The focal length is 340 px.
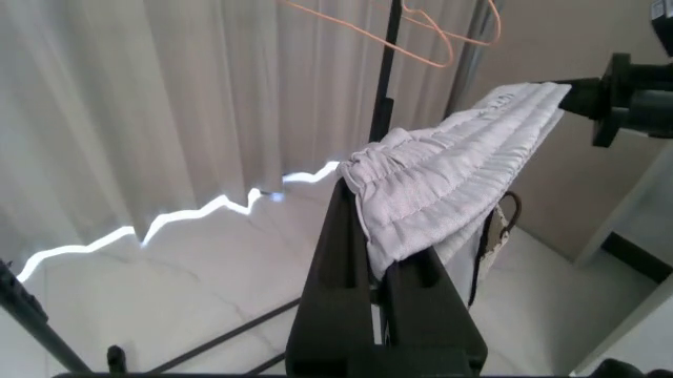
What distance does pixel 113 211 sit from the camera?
4.110 feet

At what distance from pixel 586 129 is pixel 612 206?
29.6 cm

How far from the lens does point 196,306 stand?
1.130m

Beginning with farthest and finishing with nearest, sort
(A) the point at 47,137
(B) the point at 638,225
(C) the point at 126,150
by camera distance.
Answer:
(B) the point at 638,225, (C) the point at 126,150, (A) the point at 47,137

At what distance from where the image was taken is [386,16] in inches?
55.16

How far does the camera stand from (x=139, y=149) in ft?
3.870

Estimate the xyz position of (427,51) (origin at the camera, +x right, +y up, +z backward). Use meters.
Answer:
(0.455, 0.679, -1.657)

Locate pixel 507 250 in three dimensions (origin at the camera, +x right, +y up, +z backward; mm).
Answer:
(724, -249, -1422)

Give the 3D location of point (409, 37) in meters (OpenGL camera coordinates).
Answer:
(0.343, 0.699, -1.542)

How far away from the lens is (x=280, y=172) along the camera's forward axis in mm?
1509

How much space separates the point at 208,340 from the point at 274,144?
0.764 meters

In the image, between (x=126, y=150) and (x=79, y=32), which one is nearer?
(x=79, y=32)

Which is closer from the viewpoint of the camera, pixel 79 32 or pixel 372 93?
pixel 79 32

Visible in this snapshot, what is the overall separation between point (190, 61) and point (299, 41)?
0.394 m

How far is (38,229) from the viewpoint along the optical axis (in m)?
1.159

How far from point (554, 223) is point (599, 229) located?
157mm

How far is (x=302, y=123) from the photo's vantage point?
147.5 cm

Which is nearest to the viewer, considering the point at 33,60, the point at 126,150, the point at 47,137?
the point at 33,60

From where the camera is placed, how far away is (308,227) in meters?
1.456

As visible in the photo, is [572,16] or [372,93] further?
[372,93]

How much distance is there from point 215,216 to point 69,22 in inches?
31.99

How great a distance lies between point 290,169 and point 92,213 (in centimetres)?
79.9

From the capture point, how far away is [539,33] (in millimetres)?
1308
